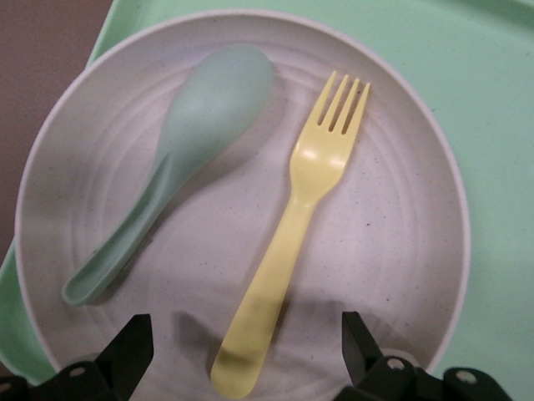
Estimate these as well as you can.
Q1. Splitting the image down the middle and listing items per half, on which half's list, left or right, does the round off-white plate seen at (385, 254) appear?
A1. right

Q2. Would a gripper entering from the right border of the photo reach the round off-white plate seen at (385, 254) sooner than one entering from the left border?
A2. yes

Q3. If the gripper is at the image centre, which way, left or right, must it move in the image to get away from the pale green tray seen at (464, 52)?
A3. left

Q4. To set a cup at the far right of the pair in the image, next to which object should it go, the pale green spoon seen at (225, 93) or the fork seen at (325, 144)?
A4. the fork

